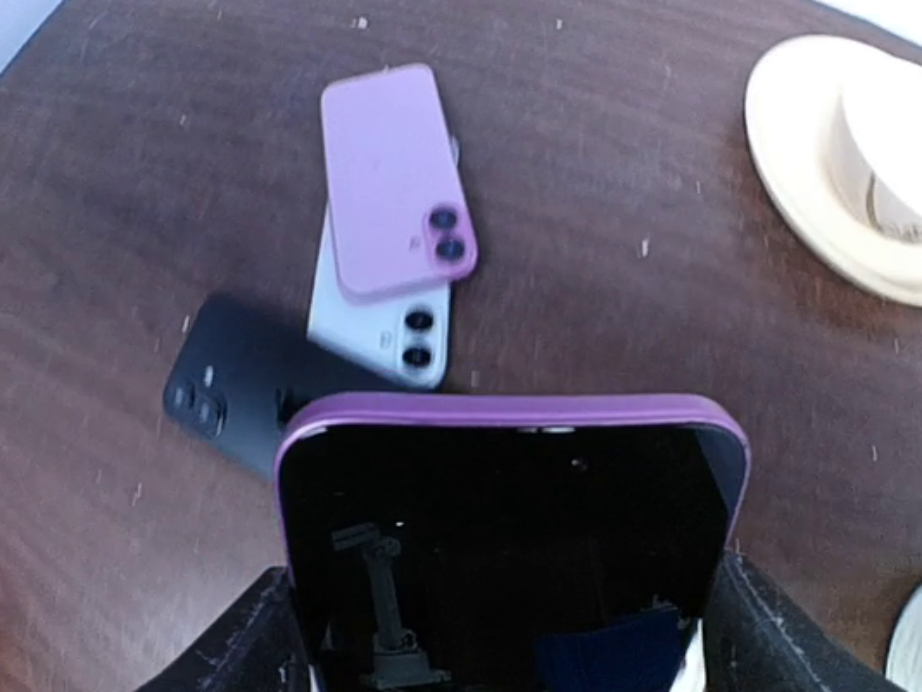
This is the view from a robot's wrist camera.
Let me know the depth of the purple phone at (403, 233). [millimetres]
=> 291 millimetres.
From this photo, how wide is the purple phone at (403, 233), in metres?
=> 0.07 metres.
